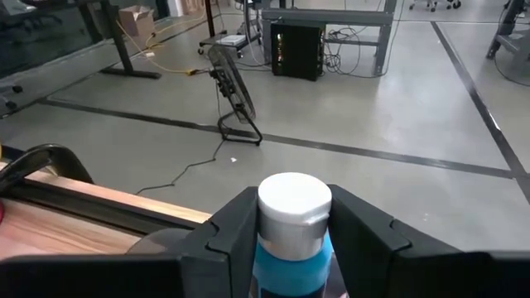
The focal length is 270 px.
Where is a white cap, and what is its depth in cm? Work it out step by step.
Pixel: (293, 194)
Edge pixels: (294, 173), (294, 259)
Apparent size = 259 - 173 = 86 px
Actual size ≈ 3.3 cm
Depth = focal length · actual size / apparent size = 270 · 3.3 / 86 = 10.4 cm
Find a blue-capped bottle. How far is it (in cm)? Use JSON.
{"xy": [293, 249], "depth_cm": 9.2}
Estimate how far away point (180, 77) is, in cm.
269.0
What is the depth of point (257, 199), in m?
0.10
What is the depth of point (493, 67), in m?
2.63
